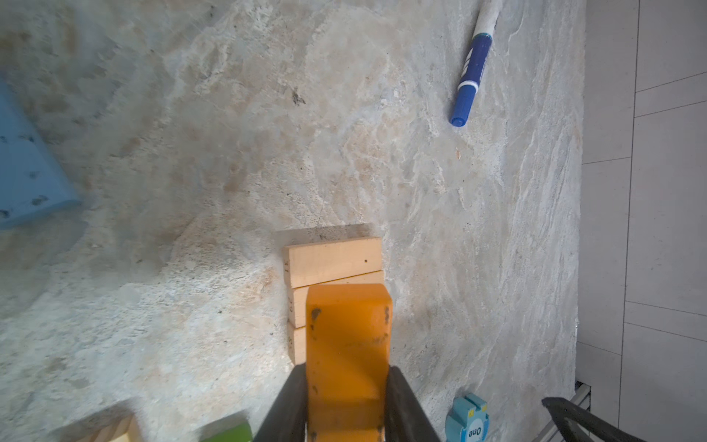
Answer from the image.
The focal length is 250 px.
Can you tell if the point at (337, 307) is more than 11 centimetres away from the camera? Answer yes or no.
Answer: no
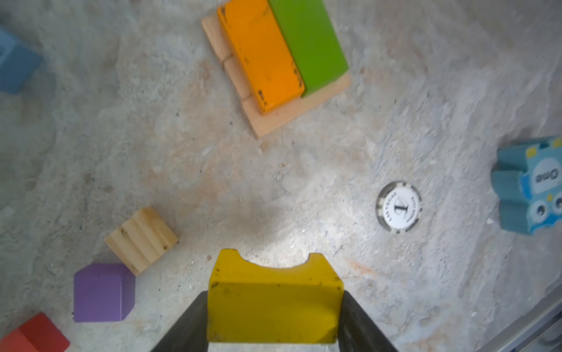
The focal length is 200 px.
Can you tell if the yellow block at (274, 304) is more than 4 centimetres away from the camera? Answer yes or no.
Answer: yes
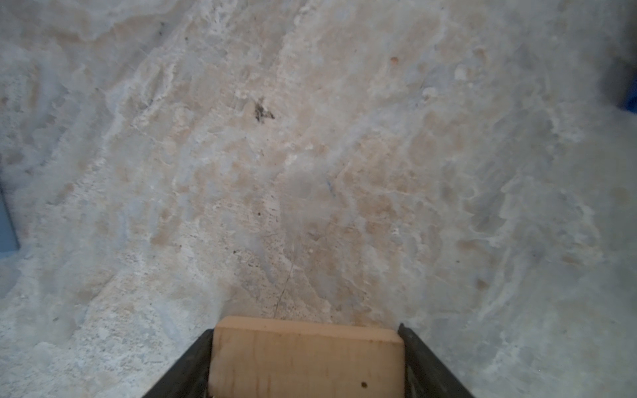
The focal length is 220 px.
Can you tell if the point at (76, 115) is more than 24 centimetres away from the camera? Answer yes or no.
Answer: no
